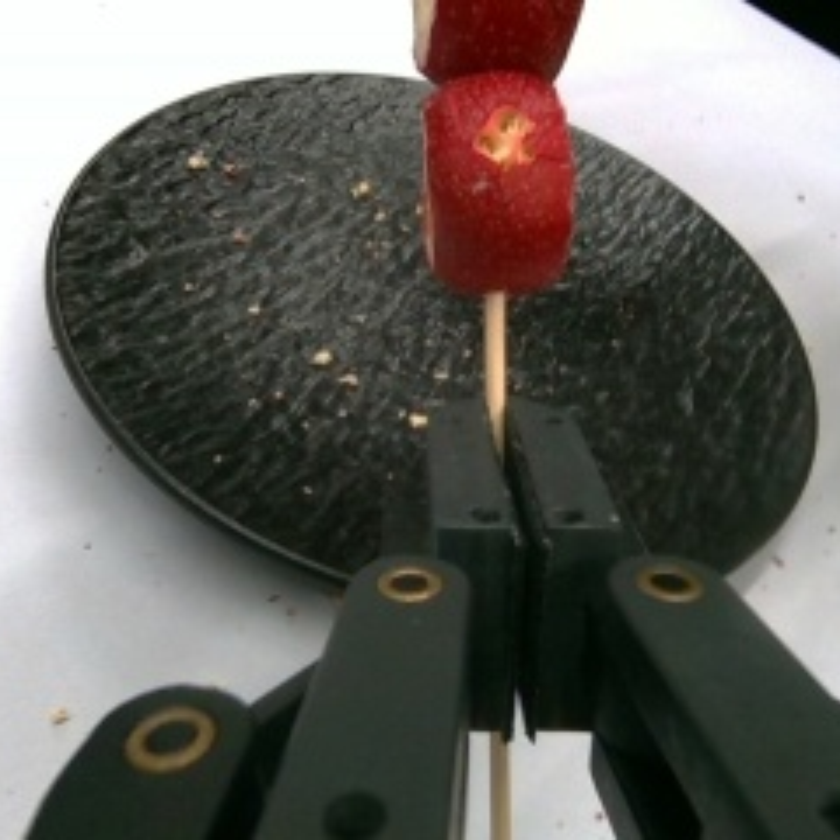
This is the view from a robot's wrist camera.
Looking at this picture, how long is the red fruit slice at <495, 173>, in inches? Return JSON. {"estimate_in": 1.0}
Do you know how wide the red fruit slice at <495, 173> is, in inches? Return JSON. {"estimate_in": 0.7}
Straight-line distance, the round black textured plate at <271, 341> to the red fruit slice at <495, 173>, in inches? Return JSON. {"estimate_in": 4.5}
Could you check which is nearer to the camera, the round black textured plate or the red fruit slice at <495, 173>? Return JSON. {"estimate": "red fruit slice"}
